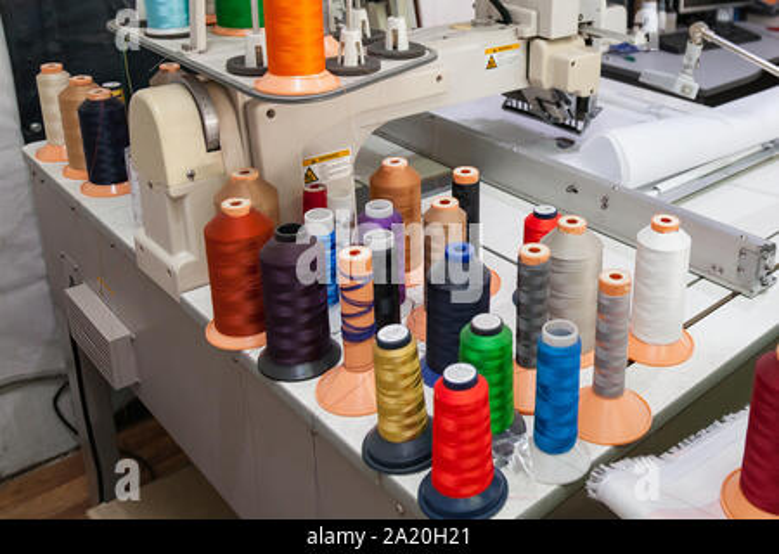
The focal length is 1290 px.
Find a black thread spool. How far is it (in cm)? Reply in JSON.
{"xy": [296, 307], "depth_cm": 135.7}
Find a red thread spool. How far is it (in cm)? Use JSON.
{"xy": [236, 276], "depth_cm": 140.9}
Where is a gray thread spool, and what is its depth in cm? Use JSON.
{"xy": [575, 276], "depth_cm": 135.3}
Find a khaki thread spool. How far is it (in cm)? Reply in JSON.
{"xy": [608, 380], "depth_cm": 131.3}
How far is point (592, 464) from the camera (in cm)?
126.4
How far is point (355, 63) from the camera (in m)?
1.44
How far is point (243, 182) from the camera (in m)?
1.46
